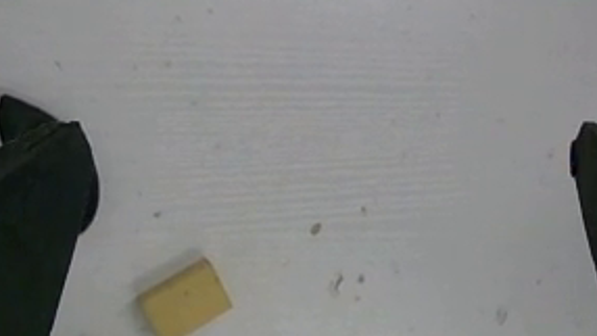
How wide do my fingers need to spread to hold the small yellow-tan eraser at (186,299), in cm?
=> 2.3 centimetres
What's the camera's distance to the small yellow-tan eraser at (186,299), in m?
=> 0.333 metres
